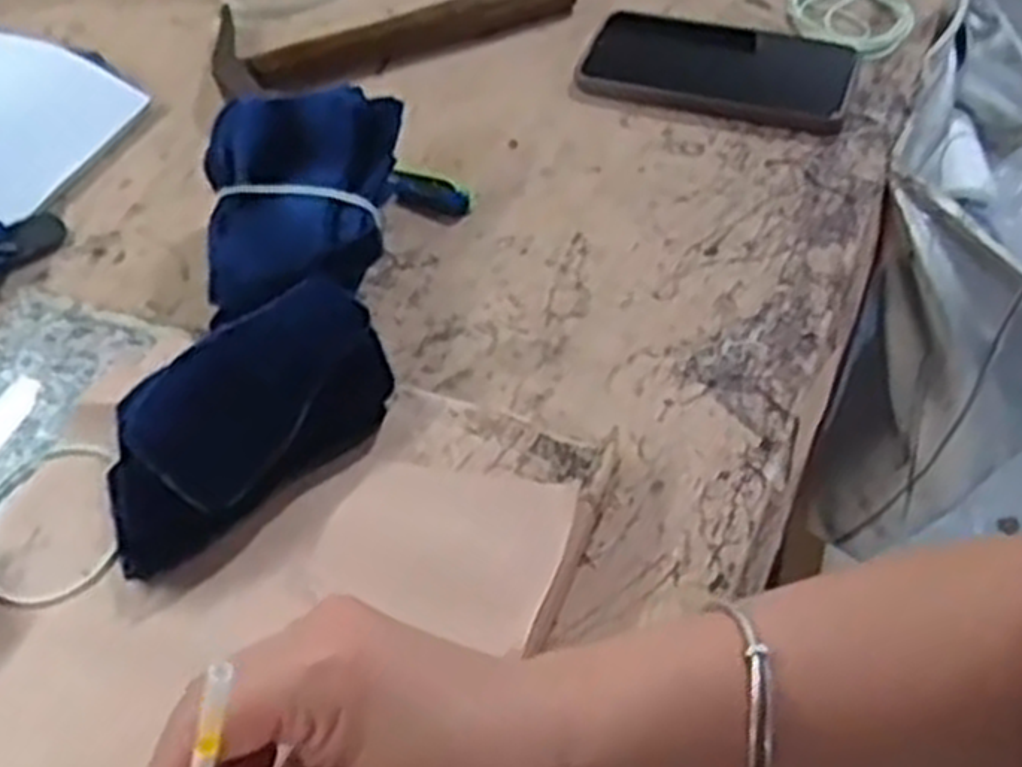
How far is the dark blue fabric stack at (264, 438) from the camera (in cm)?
48.4
